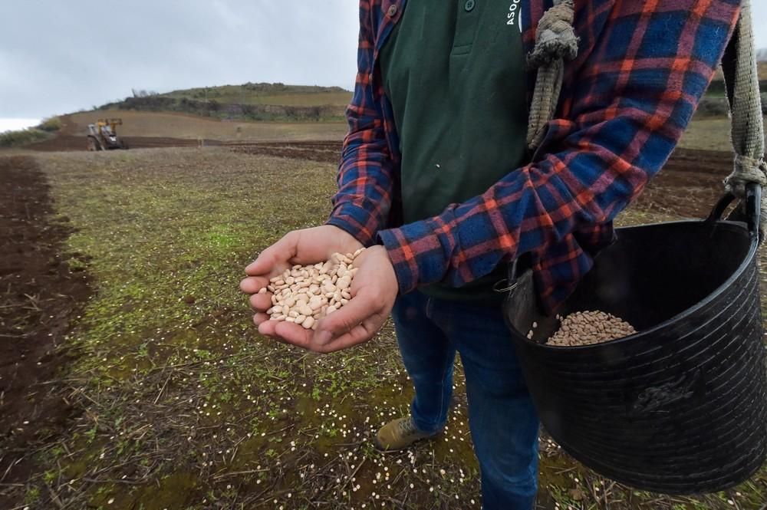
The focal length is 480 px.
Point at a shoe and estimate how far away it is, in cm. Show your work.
Pixel: (399, 435)
Opposite edges: (374, 440), (438, 432)
Size in the image = sqrt((438 - 374)**2 + (440 - 432)**2) = 64 px
Real size ~ 18.0 cm
Distance from the camera = focal length * real size / size in the image = 480 * 18.0 / 64 = 135.0 cm
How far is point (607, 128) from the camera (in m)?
0.642
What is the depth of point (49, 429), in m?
1.440
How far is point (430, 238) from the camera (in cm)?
69.7
